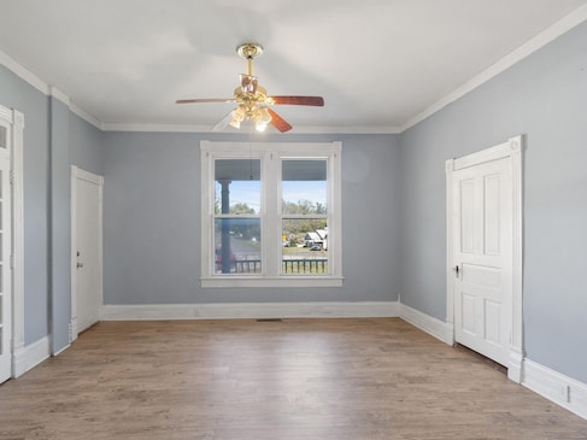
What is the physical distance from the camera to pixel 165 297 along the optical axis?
16.4ft

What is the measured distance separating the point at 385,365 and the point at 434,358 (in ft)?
2.02

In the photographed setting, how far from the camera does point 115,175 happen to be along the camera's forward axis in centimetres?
495

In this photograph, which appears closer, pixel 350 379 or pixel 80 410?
pixel 80 410

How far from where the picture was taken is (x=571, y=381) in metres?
2.73

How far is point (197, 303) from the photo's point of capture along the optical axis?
199 inches

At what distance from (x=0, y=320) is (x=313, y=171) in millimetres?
4215

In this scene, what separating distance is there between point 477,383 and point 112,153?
513cm

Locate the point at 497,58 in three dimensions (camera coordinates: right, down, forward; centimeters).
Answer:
(180, -144, 344)

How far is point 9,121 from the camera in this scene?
9.71ft

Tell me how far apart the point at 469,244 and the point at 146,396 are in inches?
137

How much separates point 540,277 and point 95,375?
3.88 meters

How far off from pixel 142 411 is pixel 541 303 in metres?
3.20

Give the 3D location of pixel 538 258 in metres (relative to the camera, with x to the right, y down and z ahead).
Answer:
(1.95, 0.32, 3.05)

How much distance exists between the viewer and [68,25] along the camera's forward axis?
102 inches

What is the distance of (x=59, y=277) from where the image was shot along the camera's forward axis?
362 cm

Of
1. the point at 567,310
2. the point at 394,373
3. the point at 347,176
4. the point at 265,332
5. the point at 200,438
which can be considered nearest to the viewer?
the point at 200,438

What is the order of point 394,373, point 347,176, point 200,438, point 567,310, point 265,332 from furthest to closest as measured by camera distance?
point 347,176 → point 265,332 → point 394,373 → point 567,310 → point 200,438

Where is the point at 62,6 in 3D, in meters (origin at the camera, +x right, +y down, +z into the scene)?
(-1.59, -1.46, 2.36)

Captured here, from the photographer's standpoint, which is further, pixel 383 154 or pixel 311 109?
pixel 383 154

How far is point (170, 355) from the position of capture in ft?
11.8

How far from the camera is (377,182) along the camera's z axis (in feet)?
18.1

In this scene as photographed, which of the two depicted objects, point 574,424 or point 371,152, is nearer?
point 574,424
